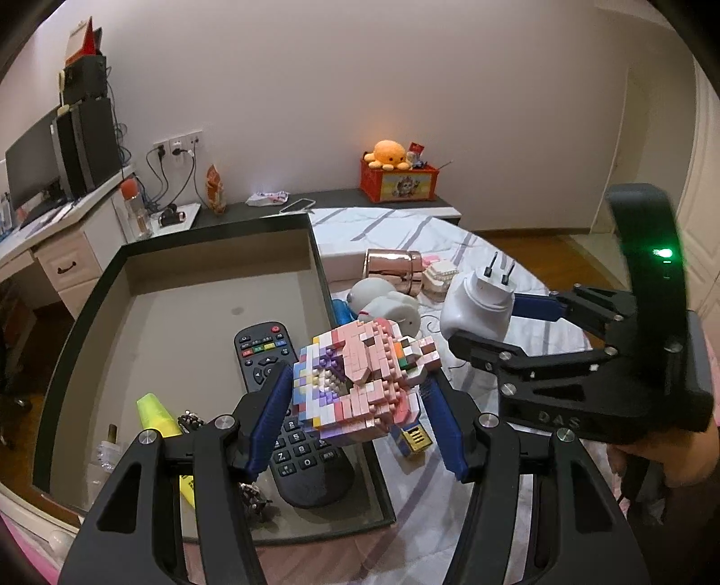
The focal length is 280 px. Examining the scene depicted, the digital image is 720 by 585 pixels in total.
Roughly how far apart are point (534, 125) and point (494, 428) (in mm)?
1998

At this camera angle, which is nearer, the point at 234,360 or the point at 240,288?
the point at 234,360

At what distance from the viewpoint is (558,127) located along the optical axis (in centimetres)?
127.6

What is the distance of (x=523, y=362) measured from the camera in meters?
0.12

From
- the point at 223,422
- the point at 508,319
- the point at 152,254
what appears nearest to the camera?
the point at 223,422

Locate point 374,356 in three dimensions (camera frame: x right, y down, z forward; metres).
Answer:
(0.009, 0.024, 0.109)

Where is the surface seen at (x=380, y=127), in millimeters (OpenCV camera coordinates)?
(127, -793, 1131)

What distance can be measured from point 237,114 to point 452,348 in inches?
48.14

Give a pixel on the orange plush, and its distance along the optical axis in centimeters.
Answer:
(389, 153), 103.8 centimeters

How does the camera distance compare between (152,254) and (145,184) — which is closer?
(152,254)

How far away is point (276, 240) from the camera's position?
28.0 cm

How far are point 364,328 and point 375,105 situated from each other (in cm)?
128.5

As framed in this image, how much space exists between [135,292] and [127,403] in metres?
0.15

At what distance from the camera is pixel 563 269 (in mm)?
1560

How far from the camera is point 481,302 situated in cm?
16.2

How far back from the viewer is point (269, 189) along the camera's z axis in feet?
3.90

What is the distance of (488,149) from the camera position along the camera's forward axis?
132.4 cm

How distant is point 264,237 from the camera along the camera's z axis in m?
0.28
